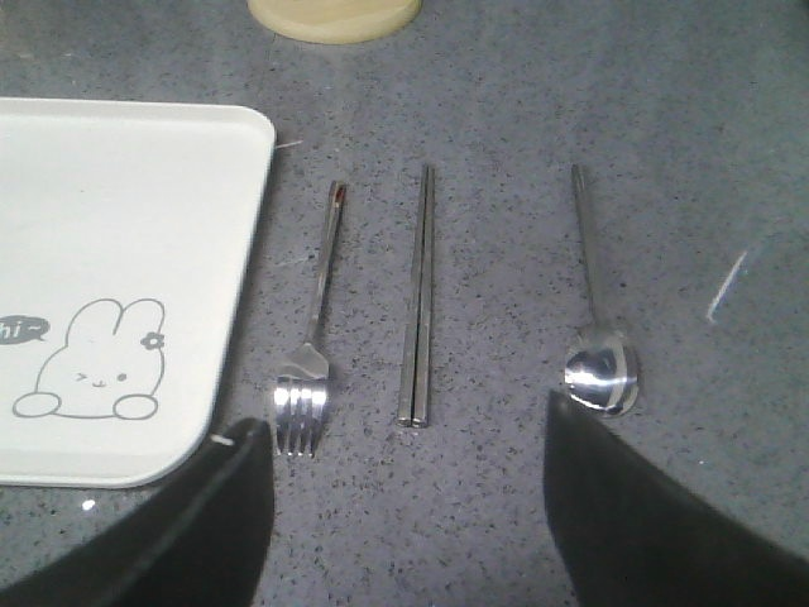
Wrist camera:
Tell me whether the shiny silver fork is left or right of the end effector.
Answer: left
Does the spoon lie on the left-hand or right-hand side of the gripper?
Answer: right
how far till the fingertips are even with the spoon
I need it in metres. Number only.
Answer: 0.190
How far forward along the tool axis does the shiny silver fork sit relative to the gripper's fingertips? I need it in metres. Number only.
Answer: 0.172
